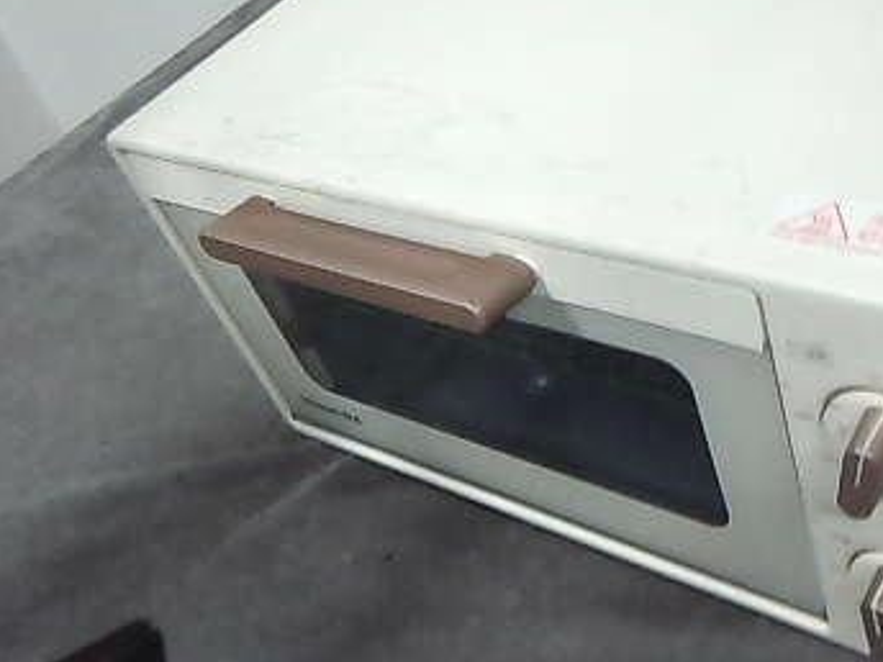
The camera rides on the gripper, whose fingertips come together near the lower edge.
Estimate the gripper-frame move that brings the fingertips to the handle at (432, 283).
Left 4.9 cm, down 3.2 cm and forward 24.6 cm
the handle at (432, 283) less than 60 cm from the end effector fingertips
Yes
